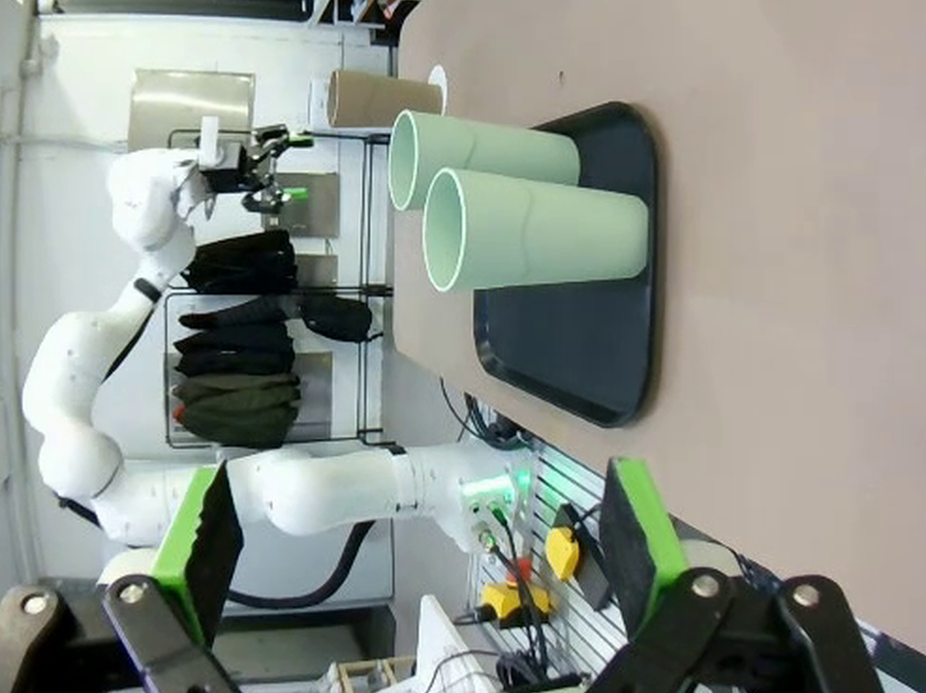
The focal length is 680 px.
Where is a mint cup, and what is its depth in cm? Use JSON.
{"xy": [496, 230], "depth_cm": 44.4}
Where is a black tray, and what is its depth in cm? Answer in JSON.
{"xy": [571, 342], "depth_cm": 61.4}
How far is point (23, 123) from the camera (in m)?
3.793
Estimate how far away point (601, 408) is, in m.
0.554
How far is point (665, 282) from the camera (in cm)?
48.1
